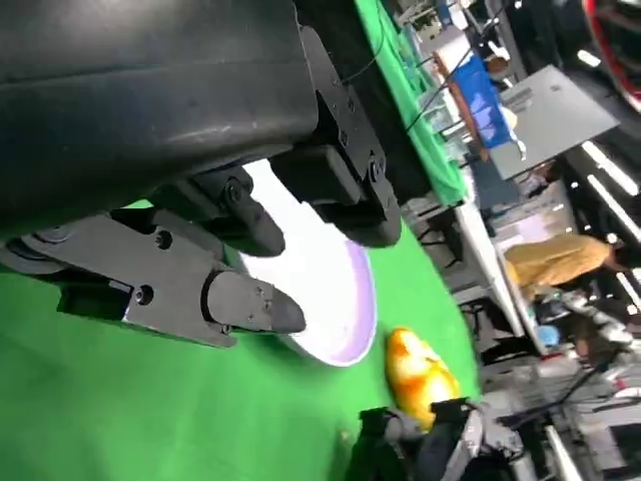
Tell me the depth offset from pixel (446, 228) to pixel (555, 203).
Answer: Approx. 1759 mm.
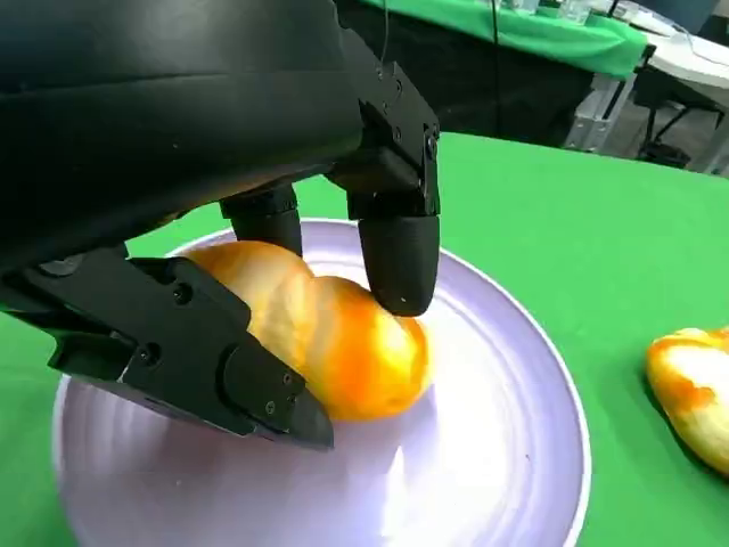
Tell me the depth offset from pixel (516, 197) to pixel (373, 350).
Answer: Approx. -249 mm.
